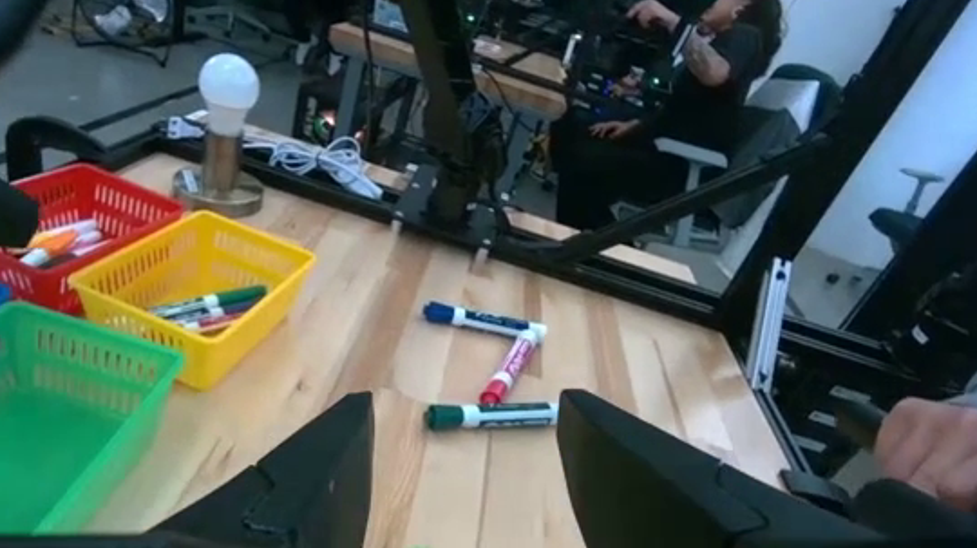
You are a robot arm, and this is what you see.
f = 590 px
> Give the horizontal offset in the image from the fingertips to the teal Sharpie marker near column 509, row 415.
A: right by 0.058 metres
B: left by 0.058 metres
A
> How far in front of the end effector tip, along its axis, is the glossy blue marker near column 444, row 313?
A: 0.868 metres
B: 0.424 metres
C: 1.777 metres
D: 3.637 metres
B
> How far is the teal Sharpie marker near column 509, row 415 from me, looking through this camera?
A: 0.251 metres
B: 0.447 metres
B
